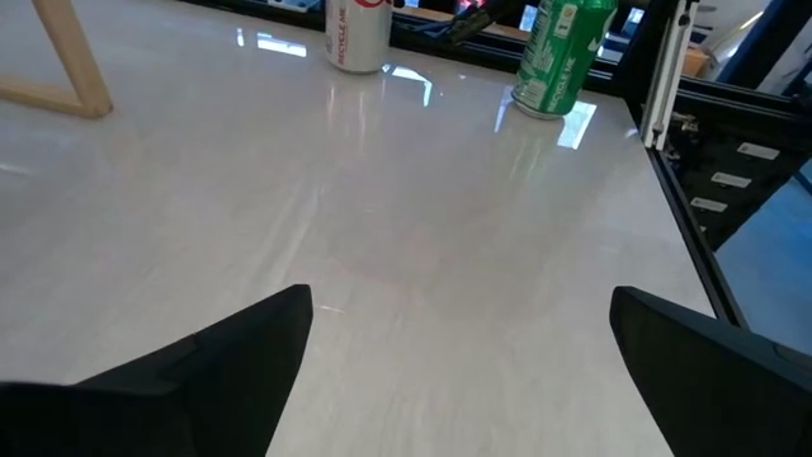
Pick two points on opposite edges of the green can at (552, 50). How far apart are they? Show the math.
True size: about 6.2 cm
Endpoints: (528, 42), (591, 63)
Size in pixels = sqrt((591 - 528)^2 + (63 - 42)^2) = 66 px
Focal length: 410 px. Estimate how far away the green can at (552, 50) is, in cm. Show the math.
Depth = focal length * true size / size in pixels = 410 * 6.2 / 66 = 38.5 cm
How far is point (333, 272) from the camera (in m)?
0.248
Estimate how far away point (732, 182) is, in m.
0.525
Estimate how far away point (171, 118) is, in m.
0.333
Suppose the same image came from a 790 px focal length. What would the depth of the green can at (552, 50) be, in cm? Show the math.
Depth = focal length * true size / size in pixels = 790 * 6.2 / 66 = 74.2 cm
